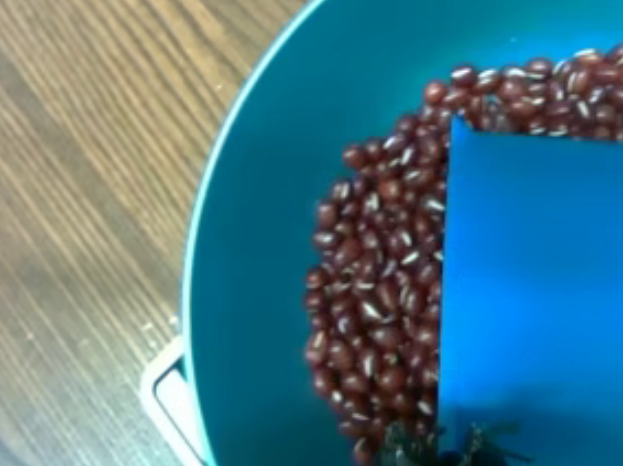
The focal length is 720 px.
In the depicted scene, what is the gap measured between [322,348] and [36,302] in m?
0.159

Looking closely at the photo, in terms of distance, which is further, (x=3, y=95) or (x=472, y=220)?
(x=3, y=95)

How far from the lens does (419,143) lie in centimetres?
18.5

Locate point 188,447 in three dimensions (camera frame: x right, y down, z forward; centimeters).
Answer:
(-4.0, 7.3, 25.9)

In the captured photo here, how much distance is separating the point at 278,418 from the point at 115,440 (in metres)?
0.133

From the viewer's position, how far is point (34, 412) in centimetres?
30.2

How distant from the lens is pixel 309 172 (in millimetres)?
180

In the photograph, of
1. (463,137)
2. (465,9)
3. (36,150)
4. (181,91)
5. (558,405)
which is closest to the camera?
(558,405)

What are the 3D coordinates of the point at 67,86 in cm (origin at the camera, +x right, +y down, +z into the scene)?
(-9.1, -5.7, 29.8)

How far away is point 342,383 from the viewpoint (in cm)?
18.4

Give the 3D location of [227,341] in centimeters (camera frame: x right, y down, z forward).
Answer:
(-1.7, 2.4, 16.8)

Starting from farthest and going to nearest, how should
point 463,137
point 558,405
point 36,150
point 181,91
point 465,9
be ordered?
point 36,150 > point 181,91 > point 465,9 > point 463,137 > point 558,405

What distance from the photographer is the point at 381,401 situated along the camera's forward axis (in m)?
0.184

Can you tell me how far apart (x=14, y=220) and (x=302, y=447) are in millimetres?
181

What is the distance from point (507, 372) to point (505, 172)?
0.117ft

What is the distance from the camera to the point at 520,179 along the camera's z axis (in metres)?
0.118

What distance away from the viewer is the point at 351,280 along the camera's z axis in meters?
0.189

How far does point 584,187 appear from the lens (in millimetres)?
116

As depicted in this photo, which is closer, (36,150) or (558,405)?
(558,405)

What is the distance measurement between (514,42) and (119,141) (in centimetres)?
16.6

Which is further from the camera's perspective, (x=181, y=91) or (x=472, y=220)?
(x=181, y=91)

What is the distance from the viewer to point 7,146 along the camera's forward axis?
0.308 m

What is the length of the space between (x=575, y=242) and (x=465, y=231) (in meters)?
0.018
